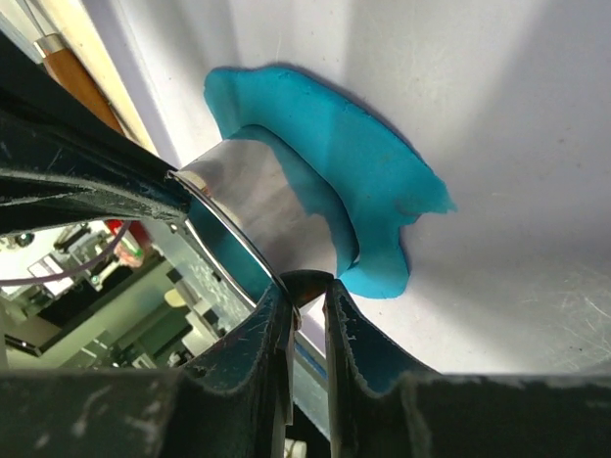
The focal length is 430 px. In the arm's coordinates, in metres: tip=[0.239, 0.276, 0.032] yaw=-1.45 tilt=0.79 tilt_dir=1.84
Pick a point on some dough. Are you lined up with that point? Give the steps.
Dough: at (365, 183)
Going straight down, the gripper lands at: (347, 250)
Gap right in the picture: about 0.006 m
Gap up in the picture: about 0.046 m
Picture right, in the arm's axes = (cos(yaw), sin(yaw)) = (cos(-1.45), sin(-1.45)) = (0.121, -0.993)
Picture up, in the arm's axes = (-sin(yaw), cos(yaw)) = (0.993, 0.121)
Move = gap right * picture right + gap up * picture up = 0.006 * (0.121, -0.993) + 0.046 * (0.993, 0.121) = (0.046, 0.000) m
Target = tip + move = (0.239, 0.276) + (0.046, 0.000) = (0.285, 0.276) m
Distance to move = sqrt(0.046^2 + 0.000^2) = 0.046 m
Lined up (within 0.02 m)? 0.046 >= 0.02, so no
